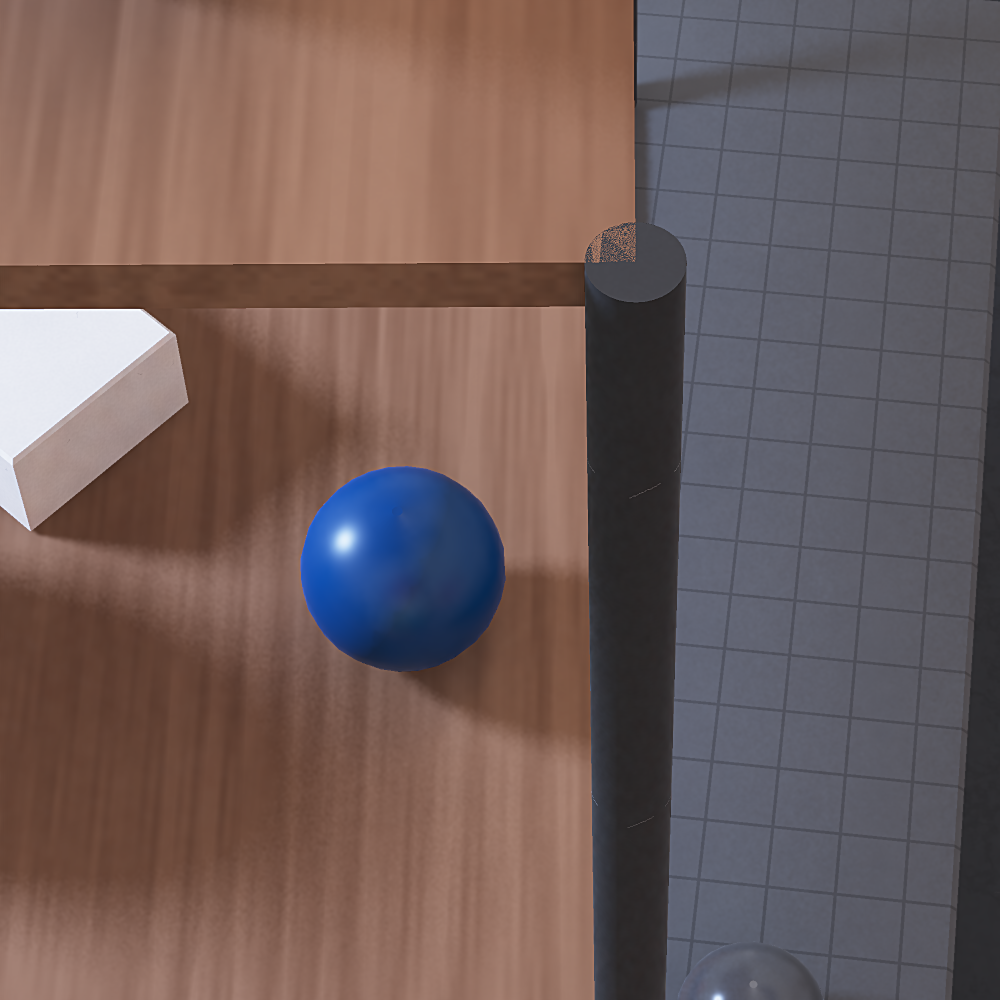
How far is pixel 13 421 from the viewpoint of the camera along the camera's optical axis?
67.6cm

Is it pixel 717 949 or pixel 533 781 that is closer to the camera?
pixel 533 781

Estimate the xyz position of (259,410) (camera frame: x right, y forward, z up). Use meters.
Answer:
(-0.054, 0.709, 0.020)

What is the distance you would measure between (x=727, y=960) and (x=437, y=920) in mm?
265

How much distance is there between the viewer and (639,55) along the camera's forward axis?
1.132 meters

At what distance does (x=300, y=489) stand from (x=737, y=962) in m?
0.254

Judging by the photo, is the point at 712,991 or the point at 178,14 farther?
the point at 712,991

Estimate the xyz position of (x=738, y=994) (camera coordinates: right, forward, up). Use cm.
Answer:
(6.6, 87.6, -13.8)

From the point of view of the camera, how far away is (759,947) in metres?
0.890

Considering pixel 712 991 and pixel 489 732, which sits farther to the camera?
pixel 712 991

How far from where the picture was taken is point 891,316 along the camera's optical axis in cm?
106.2

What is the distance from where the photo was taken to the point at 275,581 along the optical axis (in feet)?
2.240

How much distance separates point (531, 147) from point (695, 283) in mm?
672

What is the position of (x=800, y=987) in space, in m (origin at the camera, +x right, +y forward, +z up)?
(0.084, 0.882, -0.136)

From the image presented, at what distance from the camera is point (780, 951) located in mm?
891

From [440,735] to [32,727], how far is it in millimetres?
86

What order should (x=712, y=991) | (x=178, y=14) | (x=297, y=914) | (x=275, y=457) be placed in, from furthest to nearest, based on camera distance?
(x=712, y=991), (x=275, y=457), (x=297, y=914), (x=178, y=14)

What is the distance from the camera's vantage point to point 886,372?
1049 mm

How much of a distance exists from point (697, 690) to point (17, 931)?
380mm

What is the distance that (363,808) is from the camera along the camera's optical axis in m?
0.651

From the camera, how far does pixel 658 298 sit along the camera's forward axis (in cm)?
38.9

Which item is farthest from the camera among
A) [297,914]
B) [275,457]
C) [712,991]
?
[712,991]

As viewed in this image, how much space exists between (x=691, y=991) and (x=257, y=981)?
0.918 ft
